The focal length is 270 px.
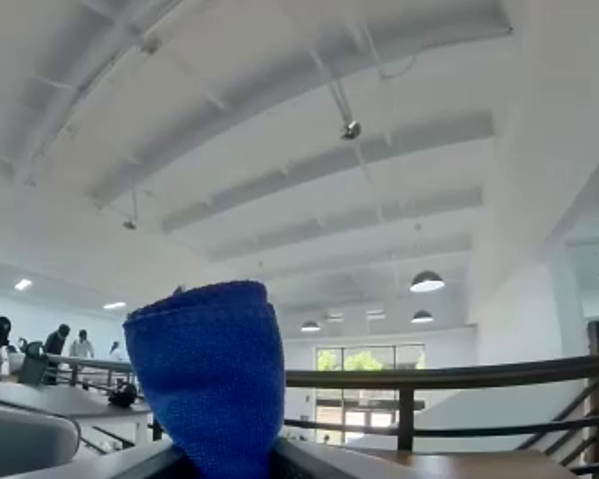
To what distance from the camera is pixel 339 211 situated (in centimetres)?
505.4

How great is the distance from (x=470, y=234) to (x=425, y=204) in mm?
1363

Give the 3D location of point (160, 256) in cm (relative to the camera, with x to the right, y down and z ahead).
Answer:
(-268.1, 25.6, 489.8)

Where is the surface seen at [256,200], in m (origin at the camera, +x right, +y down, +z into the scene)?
(-0.669, -0.627, 4.391)

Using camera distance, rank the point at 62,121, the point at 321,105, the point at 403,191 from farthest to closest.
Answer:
the point at 403,191 → the point at 321,105 → the point at 62,121

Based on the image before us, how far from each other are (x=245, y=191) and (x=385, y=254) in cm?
321.3

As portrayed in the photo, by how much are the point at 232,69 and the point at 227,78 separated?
116 mm

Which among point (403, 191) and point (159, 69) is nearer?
point (159, 69)

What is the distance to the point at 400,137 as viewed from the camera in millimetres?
3705

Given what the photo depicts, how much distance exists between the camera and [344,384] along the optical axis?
1.010m

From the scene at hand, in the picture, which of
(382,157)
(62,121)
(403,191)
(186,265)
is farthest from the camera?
(186,265)

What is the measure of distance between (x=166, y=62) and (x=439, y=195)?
14.152 ft

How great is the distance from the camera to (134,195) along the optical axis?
3750mm

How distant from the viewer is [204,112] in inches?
117.17

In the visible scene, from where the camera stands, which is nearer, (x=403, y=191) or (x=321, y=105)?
(x=321, y=105)

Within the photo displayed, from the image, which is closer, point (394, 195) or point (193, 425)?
point (193, 425)

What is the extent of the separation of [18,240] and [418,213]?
6.256 meters

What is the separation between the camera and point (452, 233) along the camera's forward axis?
5.190 metres

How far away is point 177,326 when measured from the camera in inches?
3.27

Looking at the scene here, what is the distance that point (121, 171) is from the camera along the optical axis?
3434 mm

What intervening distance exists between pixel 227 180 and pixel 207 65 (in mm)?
1925

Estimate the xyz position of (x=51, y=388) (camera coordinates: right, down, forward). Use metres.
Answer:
(-1.897, 1.082, 1.335)

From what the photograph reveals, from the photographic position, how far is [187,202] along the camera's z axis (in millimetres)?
4477
